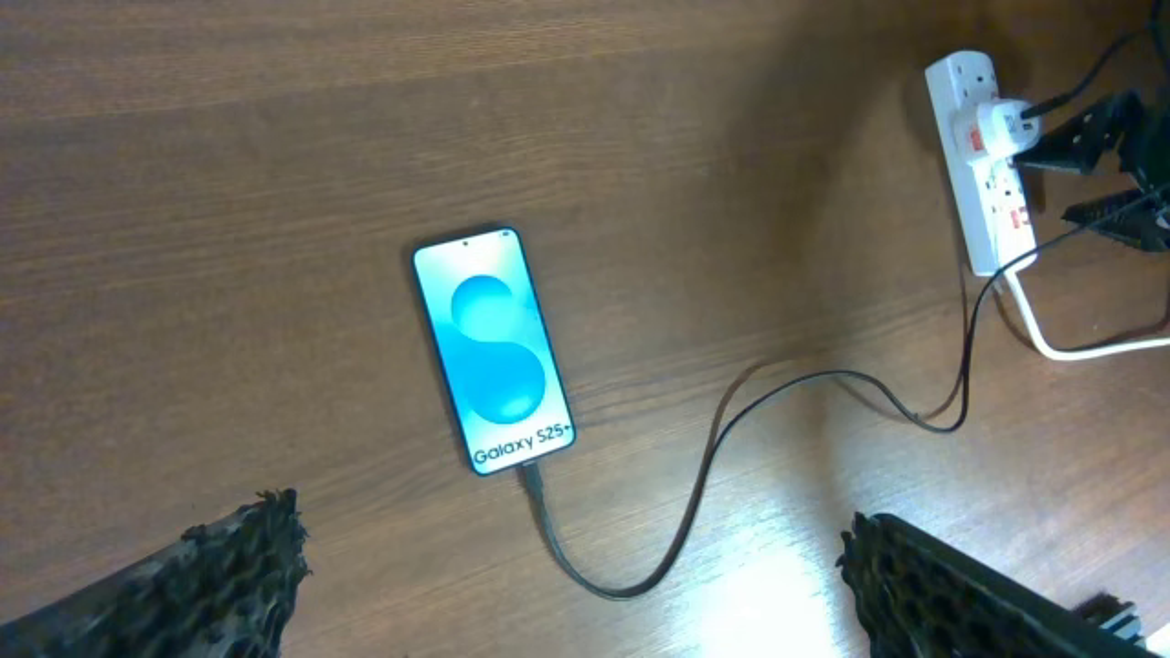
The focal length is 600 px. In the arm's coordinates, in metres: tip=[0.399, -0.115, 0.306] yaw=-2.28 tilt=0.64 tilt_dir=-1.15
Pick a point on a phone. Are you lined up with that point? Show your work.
Phone: at (489, 331)
Going straight down, the gripper lands at: (438, 432)
Error right in the image ≈ 0.030 m
Error up in the image ≈ 0.068 m
Image right, in the arm's axes = (cos(yaw), sin(yaw)) = (cos(-2.28), sin(-2.28)) = (-0.651, -0.759)
Image up, in the arm's axes = (-sin(yaw), cos(yaw)) = (0.759, -0.651)
Move = error right × image right + error up × image up = 0.030 × (-0.651, -0.759) + 0.068 × (0.759, -0.651) = (0.032, -0.067) m
Goal = tip + move = (0.399, -0.115) + (0.032, -0.067) = (0.431, -0.182) m
Length of the move = √(0.032² + (-0.067)²) = 0.074 m
Lined up (within 0.02 m)? 0.074 ≥ 0.02, so no
